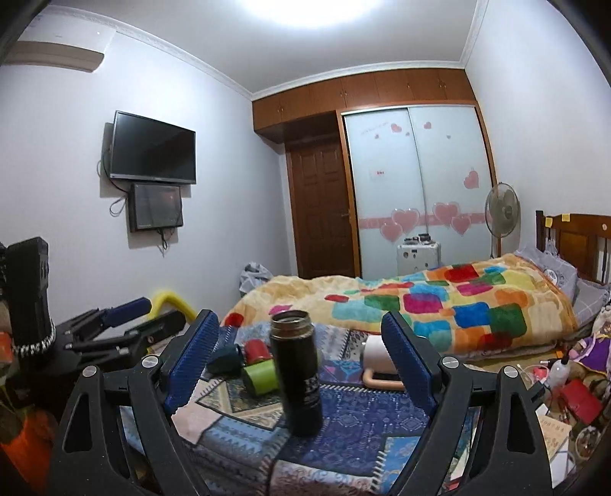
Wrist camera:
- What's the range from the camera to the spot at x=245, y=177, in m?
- Roughly 2.357 meters
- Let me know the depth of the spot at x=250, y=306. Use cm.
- Roughly 101.0 centimeters
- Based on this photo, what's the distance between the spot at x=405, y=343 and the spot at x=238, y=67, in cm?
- Roughly 264.0 centimeters
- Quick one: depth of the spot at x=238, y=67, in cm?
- Roughly 178.7 centimeters
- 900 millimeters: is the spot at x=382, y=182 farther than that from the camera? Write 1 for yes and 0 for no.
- 1
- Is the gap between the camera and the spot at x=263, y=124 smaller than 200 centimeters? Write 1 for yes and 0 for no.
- 0
